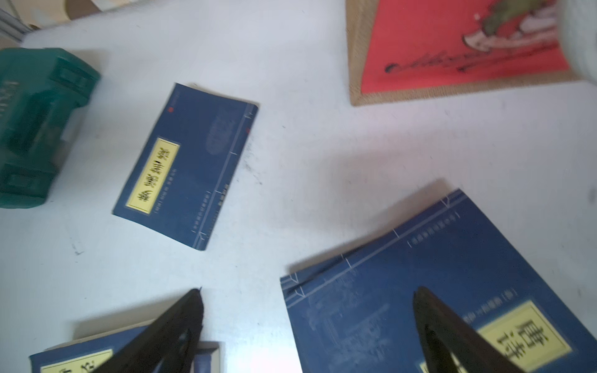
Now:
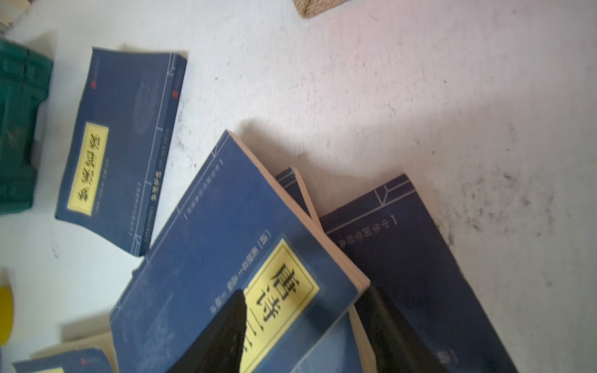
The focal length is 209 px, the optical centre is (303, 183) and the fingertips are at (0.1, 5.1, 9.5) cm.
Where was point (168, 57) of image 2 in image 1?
[246, 105]
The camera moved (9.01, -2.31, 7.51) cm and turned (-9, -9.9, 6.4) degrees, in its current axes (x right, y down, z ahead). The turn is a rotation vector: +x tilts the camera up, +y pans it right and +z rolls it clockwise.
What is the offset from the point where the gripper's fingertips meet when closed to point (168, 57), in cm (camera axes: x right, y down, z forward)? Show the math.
Match in image 1: (246, 105)
Lens distortion: small
With the camera's turn undone = (246, 105) rotated by (9, 9.9, -6.4) degrees = (270, 74)
Parallax in x = 270 - 168 = 102 px
Pixels from centre = 270 - 303 = -33 px
Depth = (focal length × move right - pixels from centre × move ahead) / parallax = (209 × 9.01 - (-33) × 7.51) / 102 = (1883.09 - (-247.83)) / 102 = 2130.92 / 102 = 20.9 cm
Right of the camera ≈ -13.5 cm
Down from the camera ≈ -11.7 cm
From the fingertips = (right, down, depth) - fingertips = (-13.5, -11.7, 20.9) - (0.1, 5.1, 9.5) = (-13.6, -16.8, 11.4) cm
Between the fingers? no
